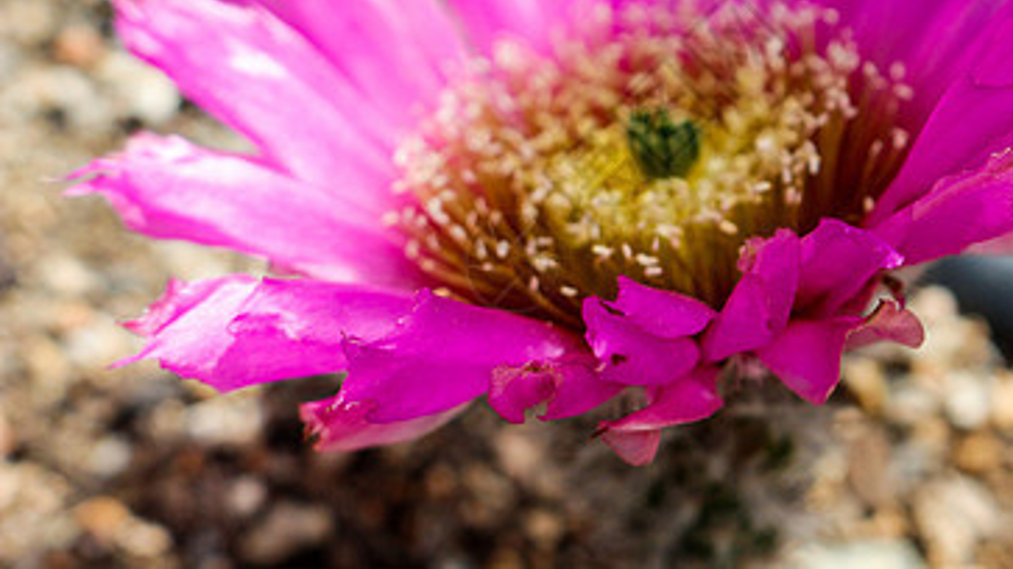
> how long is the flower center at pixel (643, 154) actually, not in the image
32 mm
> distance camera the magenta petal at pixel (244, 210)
96 mm
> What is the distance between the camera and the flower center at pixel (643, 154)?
107 mm
